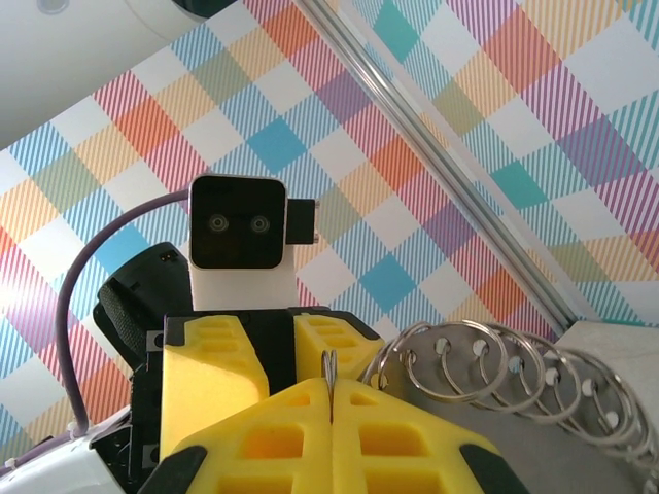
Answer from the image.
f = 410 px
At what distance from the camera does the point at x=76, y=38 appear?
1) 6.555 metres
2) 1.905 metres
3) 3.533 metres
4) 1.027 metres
2
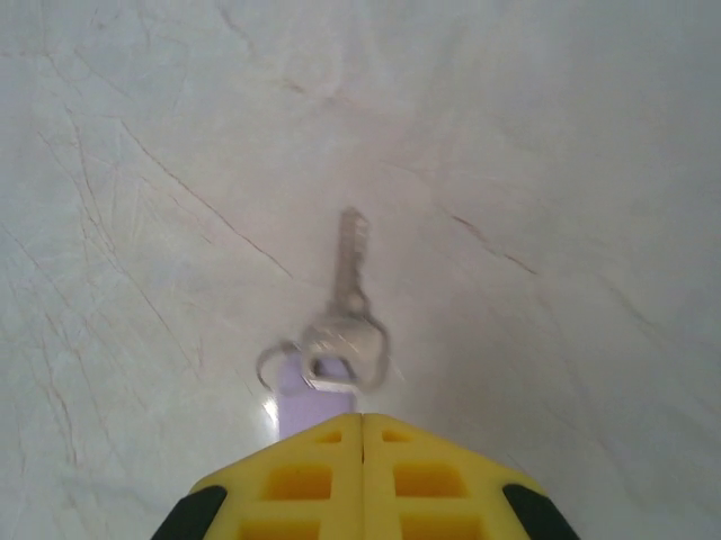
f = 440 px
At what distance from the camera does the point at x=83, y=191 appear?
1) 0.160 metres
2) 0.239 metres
1
